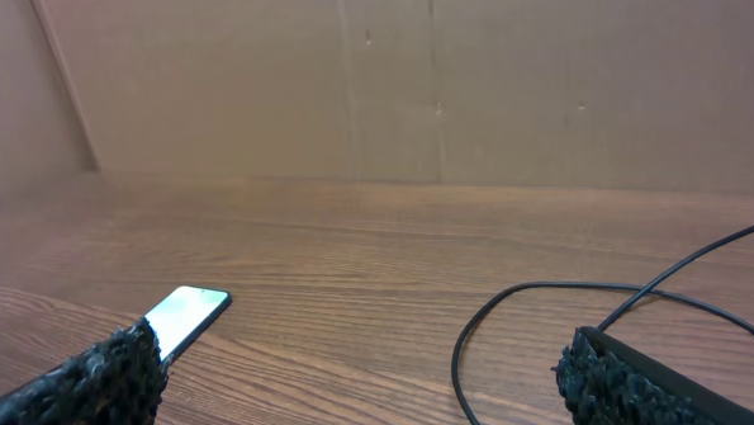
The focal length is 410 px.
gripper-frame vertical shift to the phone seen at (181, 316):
down: 21.1 cm
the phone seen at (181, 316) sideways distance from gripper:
left: 19.2 cm
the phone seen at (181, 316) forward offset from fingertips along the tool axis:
25.0 cm
